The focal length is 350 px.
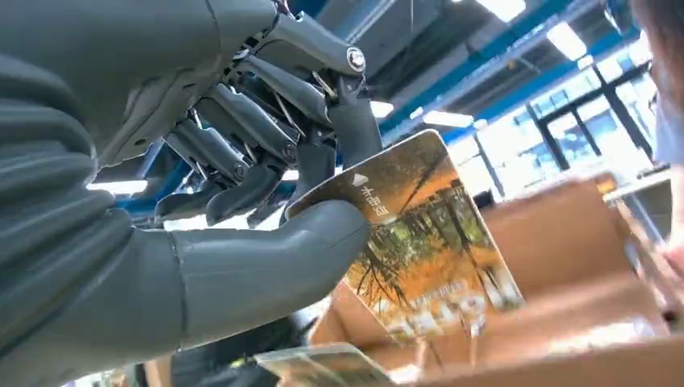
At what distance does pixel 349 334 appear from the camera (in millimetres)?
268

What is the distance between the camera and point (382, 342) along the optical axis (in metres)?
0.251
